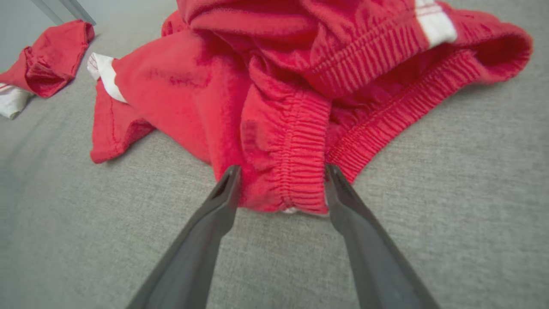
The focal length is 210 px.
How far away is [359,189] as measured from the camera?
0.101 metres

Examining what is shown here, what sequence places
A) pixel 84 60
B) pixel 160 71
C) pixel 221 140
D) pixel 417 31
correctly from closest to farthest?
pixel 417 31 < pixel 221 140 < pixel 160 71 < pixel 84 60

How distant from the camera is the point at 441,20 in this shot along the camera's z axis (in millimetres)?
83

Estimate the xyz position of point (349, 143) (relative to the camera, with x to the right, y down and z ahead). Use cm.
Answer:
(3.8, -0.5, 10.8)

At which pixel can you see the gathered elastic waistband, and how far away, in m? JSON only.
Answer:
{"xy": [300, 142], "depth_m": 0.096}

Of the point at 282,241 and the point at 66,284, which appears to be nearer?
the point at 282,241

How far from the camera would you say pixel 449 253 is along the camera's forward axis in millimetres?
81

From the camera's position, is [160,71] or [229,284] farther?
[160,71]

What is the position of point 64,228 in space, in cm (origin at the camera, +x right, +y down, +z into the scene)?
(-14.9, 5.3, 14.5)

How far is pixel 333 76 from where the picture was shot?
91 millimetres

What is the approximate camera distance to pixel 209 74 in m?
0.127

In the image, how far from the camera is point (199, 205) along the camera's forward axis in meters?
0.121

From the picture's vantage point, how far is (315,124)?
0.098 m

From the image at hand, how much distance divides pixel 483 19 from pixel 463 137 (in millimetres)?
57

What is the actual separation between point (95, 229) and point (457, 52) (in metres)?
0.229

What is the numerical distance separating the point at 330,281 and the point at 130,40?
35.5cm

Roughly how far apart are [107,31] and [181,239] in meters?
0.434

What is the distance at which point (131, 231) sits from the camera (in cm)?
12.7
